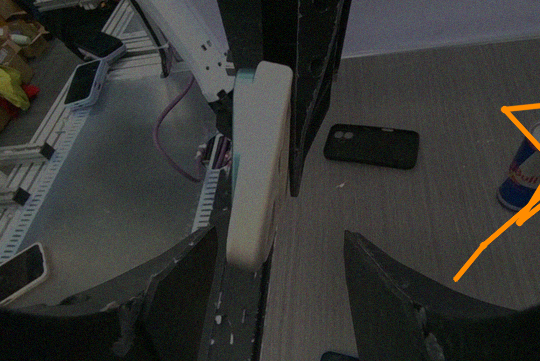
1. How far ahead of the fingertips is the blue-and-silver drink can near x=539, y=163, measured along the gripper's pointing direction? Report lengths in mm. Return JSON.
{"answer_mm": 200}
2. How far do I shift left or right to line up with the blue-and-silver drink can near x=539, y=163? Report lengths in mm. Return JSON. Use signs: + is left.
{"left_mm": -291}
